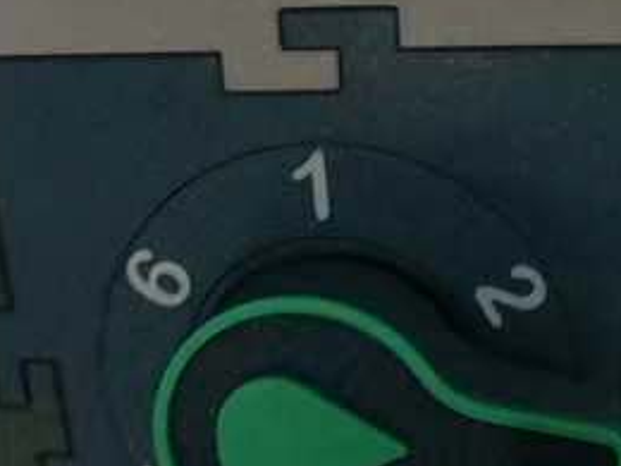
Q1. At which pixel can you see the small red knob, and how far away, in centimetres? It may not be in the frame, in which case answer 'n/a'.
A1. n/a

Q2. What's the depth of the surface at (263, 254) in this frame in centimetres?
A2. 15.2 cm.

Q3. Find the depth of the surface at (41, 99). Give it in centimetres.
A3. 15.5 cm.

